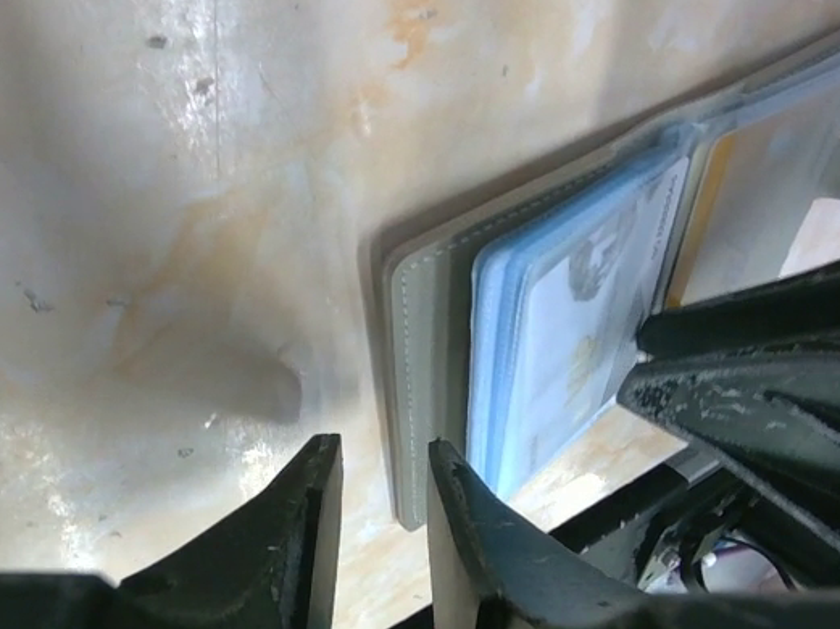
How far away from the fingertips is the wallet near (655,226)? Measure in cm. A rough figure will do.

roughly 9 cm

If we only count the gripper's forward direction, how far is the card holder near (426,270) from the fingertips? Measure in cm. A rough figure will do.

2 cm in the pointing direction.

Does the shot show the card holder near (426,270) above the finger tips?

Yes.

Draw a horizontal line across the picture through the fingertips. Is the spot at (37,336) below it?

No.

